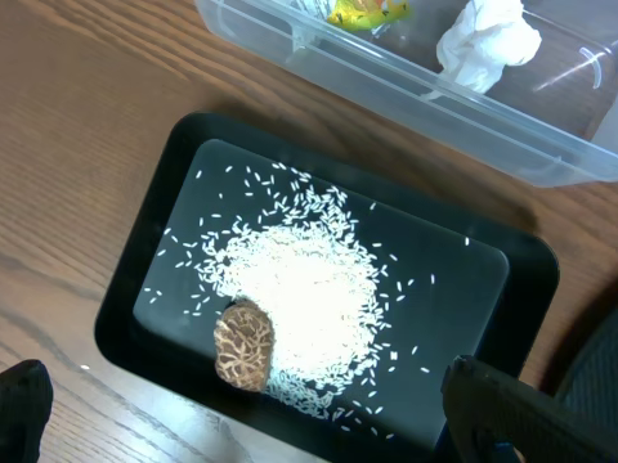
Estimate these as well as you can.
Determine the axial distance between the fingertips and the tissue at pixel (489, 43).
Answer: About 23.3 centimeters.
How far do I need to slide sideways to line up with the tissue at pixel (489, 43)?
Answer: Right: 16.2 centimeters.
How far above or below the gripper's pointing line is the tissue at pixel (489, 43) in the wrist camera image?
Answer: Up: 6.4 centimeters.
